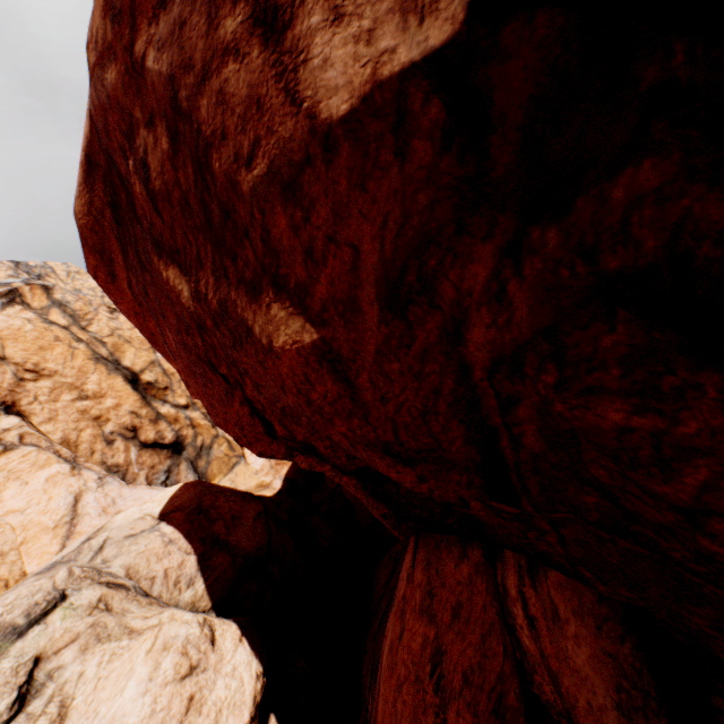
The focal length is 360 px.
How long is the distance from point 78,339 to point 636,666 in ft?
90.5

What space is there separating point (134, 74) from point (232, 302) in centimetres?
287

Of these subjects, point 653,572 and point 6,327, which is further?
point 6,327

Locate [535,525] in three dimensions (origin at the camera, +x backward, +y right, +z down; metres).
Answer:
(-4.38, 2.10, 1.98)

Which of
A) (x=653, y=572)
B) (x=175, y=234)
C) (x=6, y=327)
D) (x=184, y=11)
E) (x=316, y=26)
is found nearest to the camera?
(x=316, y=26)

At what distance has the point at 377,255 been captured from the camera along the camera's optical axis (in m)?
2.79

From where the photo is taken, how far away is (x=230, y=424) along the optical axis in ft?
22.2

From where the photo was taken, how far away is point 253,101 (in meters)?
2.94

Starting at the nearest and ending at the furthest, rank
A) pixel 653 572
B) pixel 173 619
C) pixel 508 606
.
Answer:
1. pixel 653 572
2. pixel 508 606
3. pixel 173 619

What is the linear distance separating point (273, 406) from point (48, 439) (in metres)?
17.5

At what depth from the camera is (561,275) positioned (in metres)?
2.10

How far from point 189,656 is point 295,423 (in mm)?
5798

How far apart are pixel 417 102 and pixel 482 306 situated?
1.43 metres

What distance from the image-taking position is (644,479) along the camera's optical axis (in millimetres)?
2338

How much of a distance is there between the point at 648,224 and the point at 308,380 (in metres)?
2.86

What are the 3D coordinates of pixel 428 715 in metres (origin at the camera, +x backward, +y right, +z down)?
(-6.12, 1.12, 5.98)

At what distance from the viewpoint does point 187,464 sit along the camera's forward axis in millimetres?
24500

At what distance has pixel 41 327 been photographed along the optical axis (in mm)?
20828

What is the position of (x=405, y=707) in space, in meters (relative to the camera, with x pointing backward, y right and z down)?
(-6.58, 0.79, 6.28)

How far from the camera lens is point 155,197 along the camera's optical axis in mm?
4539

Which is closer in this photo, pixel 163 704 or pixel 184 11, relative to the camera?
pixel 184 11

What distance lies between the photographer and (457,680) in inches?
233

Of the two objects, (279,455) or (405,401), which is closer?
(405,401)
